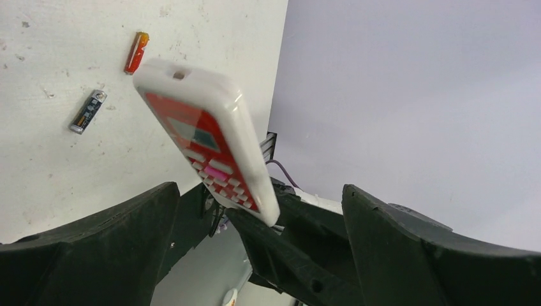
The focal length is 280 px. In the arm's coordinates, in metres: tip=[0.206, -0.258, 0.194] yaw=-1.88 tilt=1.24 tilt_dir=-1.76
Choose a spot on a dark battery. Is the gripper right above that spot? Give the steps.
Dark battery: at (94, 101)
Spot straight below the gripper: (245, 183)
Offset right in the image ≈ 0.054 m, ignoring height (the point only appears left of the landing spot because of the viewpoint)
Offset up in the image ≈ -0.016 m, ignoring height (the point only appears above the landing spot because of the viewpoint)
Image right, in the arm's axes = (cos(yaw), sin(yaw)) = (cos(-1.88), sin(-1.88)) = (-0.304, -0.953)
Image up, in the arm's axes = (-sin(yaw), cos(yaw)) = (0.953, -0.304)
Move = offset right × image right + offset up × image up = 0.054 × (-0.304, -0.953) + (-0.016) × (0.953, -0.304) = (-0.032, -0.047) m
New position = tip + move = (0.206, -0.258) + (-0.032, -0.047) = (0.174, -0.305) m
Distance to move = √((-0.032)² + (-0.047)²) = 0.057 m
Lined up (within 0.02 m)? 0.057 ≥ 0.02, so no
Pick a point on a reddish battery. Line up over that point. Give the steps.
Reddish battery: at (141, 39)
Spot straight below the gripper: (245, 183)
Offset right in the image ≈ 0.126 m, ignoring height (the point only appears left of the landing spot because of the viewpoint)
Offset up in the image ≈ 0.011 m
Image right, in the arm's axes = (cos(yaw), sin(yaw)) = (cos(-1.88), sin(-1.88)) = (-0.304, -0.953)
Image up, in the arm's axes = (-sin(yaw), cos(yaw)) = (0.953, -0.304)
Move = offset right × image right + offset up × image up = 0.126 × (-0.304, -0.953) + 0.011 × (0.953, -0.304) = (-0.028, -0.123) m
New position = tip + move = (0.206, -0.258) + (-0.028, -0.123) = (0.178, -0.381) m
Distance to move = √((-0.028)² + (-0.123)²) = 0.126 m
Lined up before the move (within 0.02 m)? 0.126 ≥ 0.02, so no
